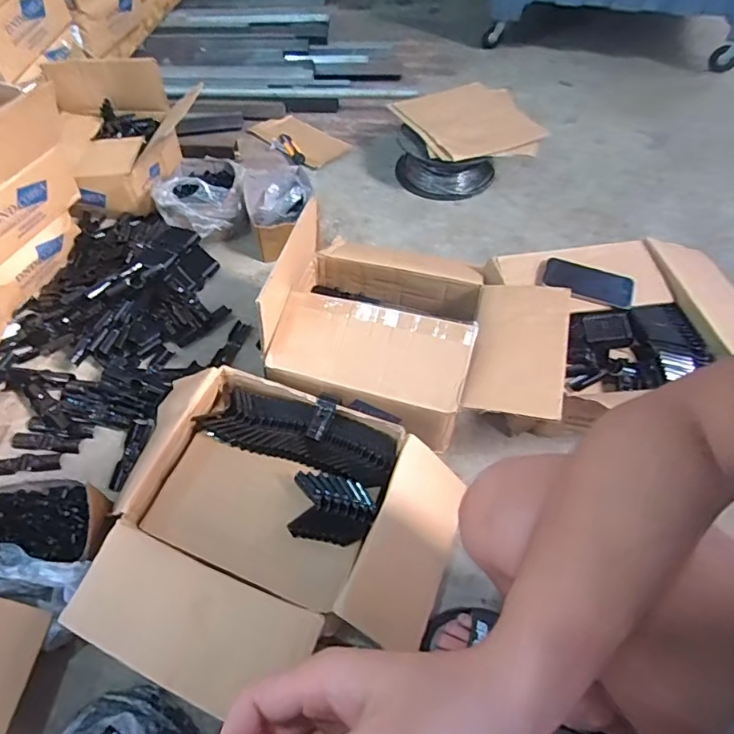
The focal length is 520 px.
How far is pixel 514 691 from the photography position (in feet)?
0.803

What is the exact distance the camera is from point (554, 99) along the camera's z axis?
61.54 inches

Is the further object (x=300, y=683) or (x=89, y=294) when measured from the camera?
(x=89, y=294)

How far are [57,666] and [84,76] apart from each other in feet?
4.200

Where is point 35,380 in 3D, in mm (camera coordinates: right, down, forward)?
(-646, 26, 924)

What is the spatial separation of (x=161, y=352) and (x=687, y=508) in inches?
34.48

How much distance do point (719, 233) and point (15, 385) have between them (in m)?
1.485

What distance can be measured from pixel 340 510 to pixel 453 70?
1.474 metres

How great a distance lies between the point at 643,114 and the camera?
153.6 centimetres

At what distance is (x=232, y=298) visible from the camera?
41.82 inches

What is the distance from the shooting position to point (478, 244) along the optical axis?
119.6 centimetres

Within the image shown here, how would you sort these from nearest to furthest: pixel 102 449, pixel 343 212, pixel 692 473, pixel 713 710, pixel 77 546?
1. pixel 692 473
2. pixel 713 710
3. pixel 77 546
4. pixel 102 449
5. pixel 343 212

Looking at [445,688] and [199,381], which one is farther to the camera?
[199,381]

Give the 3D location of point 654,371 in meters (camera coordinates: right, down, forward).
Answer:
(0.434, 0.006, 0.900)

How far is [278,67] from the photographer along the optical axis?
1.532m

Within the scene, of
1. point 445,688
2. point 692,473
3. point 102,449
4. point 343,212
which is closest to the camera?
point 445,688

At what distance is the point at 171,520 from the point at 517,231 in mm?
952

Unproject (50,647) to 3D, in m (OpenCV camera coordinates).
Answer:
(-0.430, 0.379, 0.652)

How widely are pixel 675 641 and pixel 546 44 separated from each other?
5.907ft

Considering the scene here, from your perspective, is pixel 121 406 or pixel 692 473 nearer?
pixel 692 473

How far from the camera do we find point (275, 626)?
616mm

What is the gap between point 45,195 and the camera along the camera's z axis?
3.259ft

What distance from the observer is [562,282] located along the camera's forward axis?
96.3 cm
